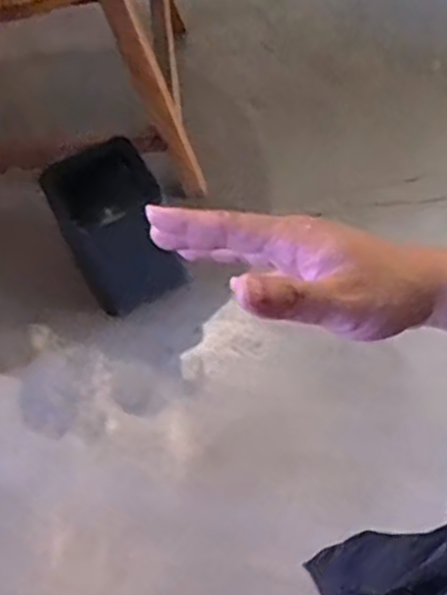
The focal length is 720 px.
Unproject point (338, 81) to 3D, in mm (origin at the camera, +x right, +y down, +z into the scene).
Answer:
(333, -616, 2068)

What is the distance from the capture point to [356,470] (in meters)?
1.511

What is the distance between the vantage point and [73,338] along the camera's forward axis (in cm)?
176.6

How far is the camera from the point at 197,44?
220.8 cm

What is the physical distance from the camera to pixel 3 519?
154.1 centimetres

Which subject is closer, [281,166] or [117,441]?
[117,441]

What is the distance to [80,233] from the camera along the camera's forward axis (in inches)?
63.44

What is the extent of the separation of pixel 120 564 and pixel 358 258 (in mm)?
1287

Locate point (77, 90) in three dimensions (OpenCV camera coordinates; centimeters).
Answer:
(-40.9, -58.5, 213.8)

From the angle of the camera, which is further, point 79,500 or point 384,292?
point 79,500

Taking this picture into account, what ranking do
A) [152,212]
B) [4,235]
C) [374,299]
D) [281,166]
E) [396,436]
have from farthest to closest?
1. [281,166]
2. [4,235]
3. [396,436]
4. [152,212]
5. [374,299]

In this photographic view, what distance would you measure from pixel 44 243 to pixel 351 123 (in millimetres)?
907

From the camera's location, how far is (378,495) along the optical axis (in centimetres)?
149.6

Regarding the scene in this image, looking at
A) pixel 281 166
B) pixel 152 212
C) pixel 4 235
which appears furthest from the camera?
pixel 281 166

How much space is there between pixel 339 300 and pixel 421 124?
1778mm

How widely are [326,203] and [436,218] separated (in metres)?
0.313

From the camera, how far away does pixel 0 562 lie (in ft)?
4.885

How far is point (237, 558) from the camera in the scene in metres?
1.477

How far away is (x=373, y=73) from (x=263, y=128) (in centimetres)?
35.3

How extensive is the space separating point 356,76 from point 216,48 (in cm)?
43.3

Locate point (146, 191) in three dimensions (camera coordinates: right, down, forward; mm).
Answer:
(-165, -231, 1617)

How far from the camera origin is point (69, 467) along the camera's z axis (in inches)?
63.02
